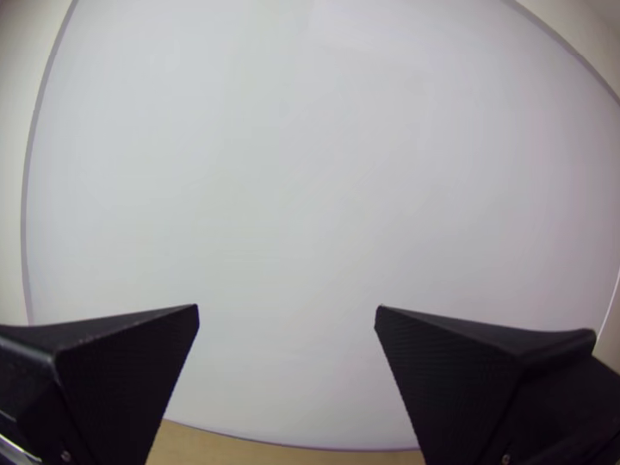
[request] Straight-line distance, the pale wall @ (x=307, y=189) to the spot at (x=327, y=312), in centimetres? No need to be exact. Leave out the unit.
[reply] 23
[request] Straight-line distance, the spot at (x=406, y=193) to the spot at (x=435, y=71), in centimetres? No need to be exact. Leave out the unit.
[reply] 26
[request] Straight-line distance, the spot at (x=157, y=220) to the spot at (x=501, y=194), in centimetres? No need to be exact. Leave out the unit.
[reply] 69
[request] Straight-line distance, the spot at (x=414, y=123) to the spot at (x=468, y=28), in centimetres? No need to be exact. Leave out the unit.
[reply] 30
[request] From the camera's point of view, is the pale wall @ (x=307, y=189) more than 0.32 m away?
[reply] Yes.
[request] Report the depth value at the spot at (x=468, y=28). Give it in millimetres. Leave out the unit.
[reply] 474
